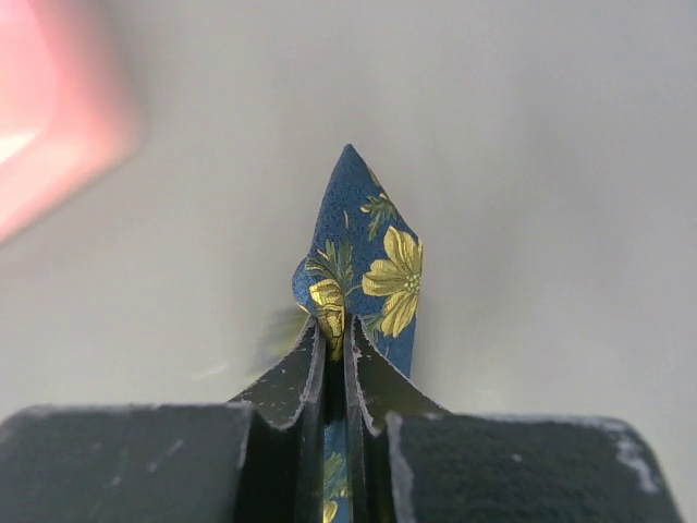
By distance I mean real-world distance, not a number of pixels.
Question: How much is the distance from point (149, 219) to point (671, 429)?
Answer: I get 361 millimeters.

Question: From the viewpoint of this shot, is point (671, 429) under 300 millimeters away? Yes or no?
Answer: Yes.

Question: Can you estimate how far point (349, 293) is from point (223, 107)?
Answer: About 225 millimeters apart.

